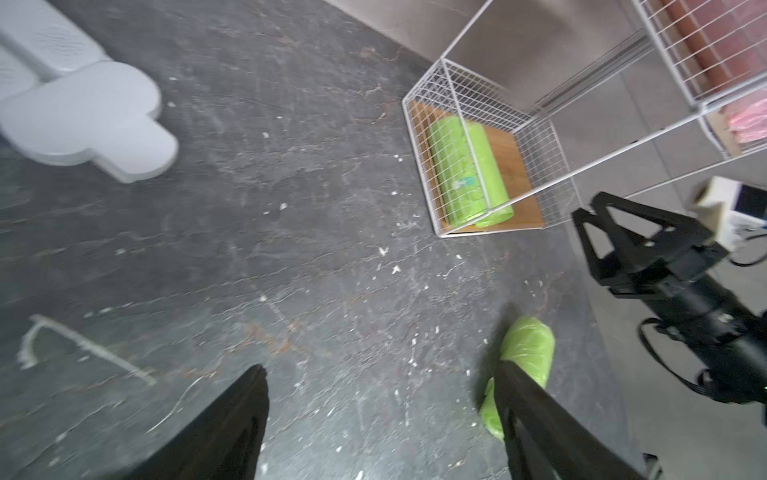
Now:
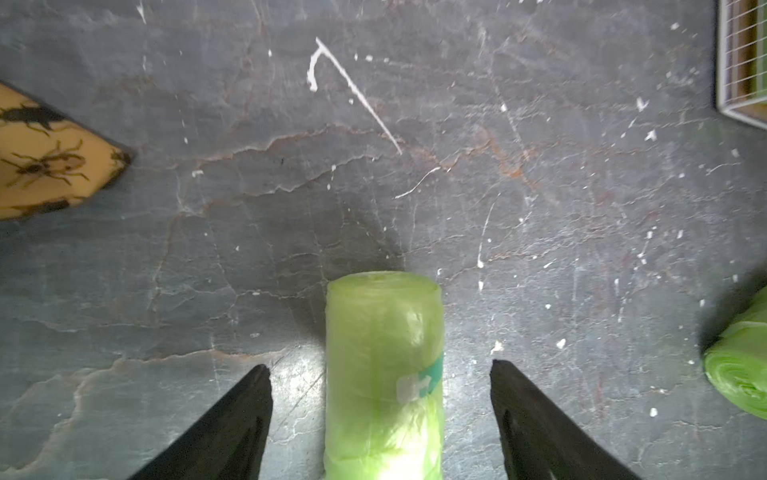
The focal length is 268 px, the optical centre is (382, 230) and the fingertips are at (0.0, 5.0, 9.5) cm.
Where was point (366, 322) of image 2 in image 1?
out of view
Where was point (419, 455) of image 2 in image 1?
out of view
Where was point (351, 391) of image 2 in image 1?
out of view
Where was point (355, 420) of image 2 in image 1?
out of view
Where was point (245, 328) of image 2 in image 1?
out of view
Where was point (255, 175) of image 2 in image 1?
out of view
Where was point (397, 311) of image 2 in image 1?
out of view
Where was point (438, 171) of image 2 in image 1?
[201, 380]
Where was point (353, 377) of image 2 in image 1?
out of view
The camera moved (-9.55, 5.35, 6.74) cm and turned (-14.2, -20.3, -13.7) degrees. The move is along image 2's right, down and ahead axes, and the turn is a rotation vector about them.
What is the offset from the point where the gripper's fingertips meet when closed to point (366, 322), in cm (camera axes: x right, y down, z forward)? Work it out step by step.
Match in image 1: out of view, so can't triangulate
Estimated depth: about 10.0 cm
Right of the camera: about -0.6 cm
Down from the camera: about 3.2 cm
From the fingertips = (right, down, depth) - fingertips = (-0.6, 3.2, 10.0) - (0.0, 5.0, 9.5) = (-0.6, -1.8, 0.5) cm
Between the fingers? maybe
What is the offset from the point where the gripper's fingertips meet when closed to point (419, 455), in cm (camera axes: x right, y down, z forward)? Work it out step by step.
Match in image 1: out of view, so can't triangulate
Estimated depth: about 9.9 cm
Right of the camera: about 1.3 cm
Down from the camera: about 7.8 cm
From the fingertips = (right, down, depth) - fingertips = (1.3, 7.8, 9.9) - (0.0, 5.0, 9.5) = (1.3, 2.8, 0.4) cm
Between the fingers? no
